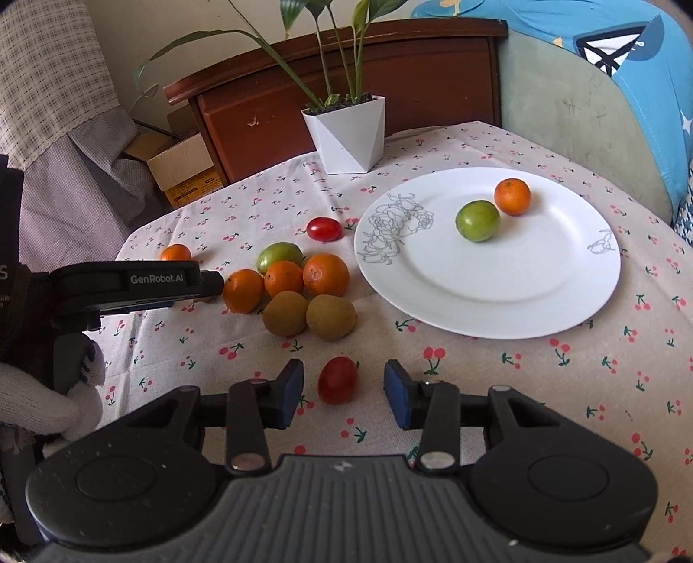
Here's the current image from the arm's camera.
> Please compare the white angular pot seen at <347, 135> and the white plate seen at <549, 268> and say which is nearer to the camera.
The white angular pot seen at <347, 135> and the white plate seen at <549, 268> differ in depth, and the closer of them is the white plate.
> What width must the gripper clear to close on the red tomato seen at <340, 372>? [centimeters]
To grasp the red tomato seen at <340, 372>, the gripper must open about 2 centimeters.
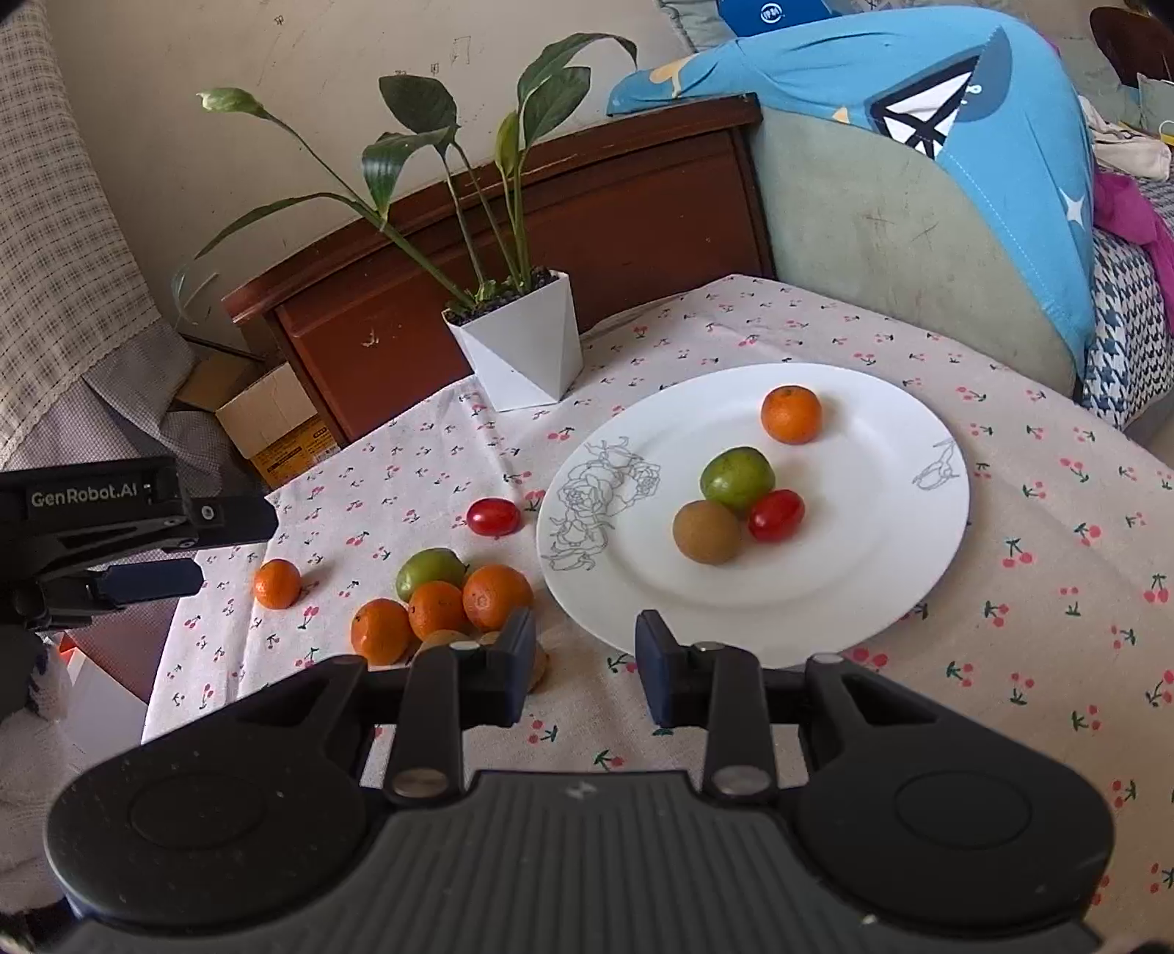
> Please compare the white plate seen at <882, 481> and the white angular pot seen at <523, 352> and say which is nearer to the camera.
The white plate seen at <882, 481> and the white angular pot seen at <523, 352> differ in depth, and the closer of them is the white plate.
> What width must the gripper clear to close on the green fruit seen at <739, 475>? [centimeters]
To grasp the green fruit seen at <739, 475>, the gripper must open about 3 centimeters.
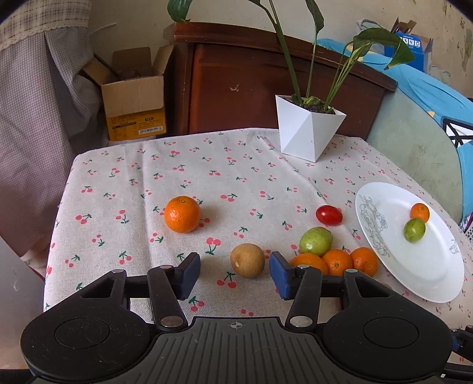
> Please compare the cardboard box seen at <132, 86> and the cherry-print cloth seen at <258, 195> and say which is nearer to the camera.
The cardboard box seen at <132, 86> and the cherry-print cloth seen at <258, 195> differ in depth, and the closer of them is the cherry-print cloth.
